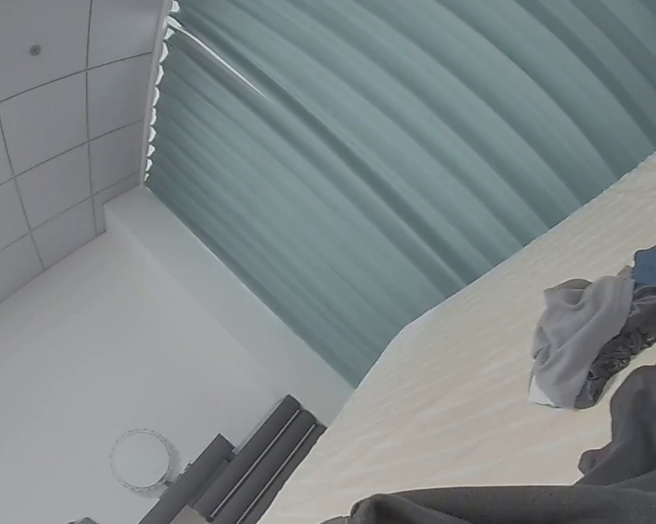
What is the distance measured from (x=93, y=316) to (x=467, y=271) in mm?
3077

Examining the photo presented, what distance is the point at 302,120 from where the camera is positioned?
6.878 ft

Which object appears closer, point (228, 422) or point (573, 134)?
point (573, 134)

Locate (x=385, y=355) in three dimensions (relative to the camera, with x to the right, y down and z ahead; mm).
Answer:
(292, 474, 1817)

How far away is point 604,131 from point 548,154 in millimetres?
258

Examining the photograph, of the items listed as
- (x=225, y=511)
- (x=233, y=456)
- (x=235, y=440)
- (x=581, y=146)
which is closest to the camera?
(x=581, y=146)

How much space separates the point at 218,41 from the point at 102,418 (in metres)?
2.886

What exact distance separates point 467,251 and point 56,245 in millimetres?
3326

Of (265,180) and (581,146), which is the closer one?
(581,146)

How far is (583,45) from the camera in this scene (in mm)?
1158

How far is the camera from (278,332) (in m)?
3.187

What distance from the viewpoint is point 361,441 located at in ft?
3.660

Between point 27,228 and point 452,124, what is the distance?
10.034 ft

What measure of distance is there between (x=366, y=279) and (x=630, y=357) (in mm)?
2006

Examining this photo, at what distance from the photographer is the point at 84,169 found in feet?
8.628

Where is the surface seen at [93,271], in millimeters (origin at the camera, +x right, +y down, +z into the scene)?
(-2208, 27, 3170)

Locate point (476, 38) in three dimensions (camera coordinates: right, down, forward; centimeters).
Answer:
(59.6, -95.7, 138.4)

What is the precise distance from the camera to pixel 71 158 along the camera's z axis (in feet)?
7.993

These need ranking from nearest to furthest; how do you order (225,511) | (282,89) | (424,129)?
1. (424,129)
2. (282,89)
3. (225,511)

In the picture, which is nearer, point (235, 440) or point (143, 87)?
point (143, 87)

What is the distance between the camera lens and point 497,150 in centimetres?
156.5

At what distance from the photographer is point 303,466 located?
1.363m

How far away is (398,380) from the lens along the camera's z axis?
1.324 meters
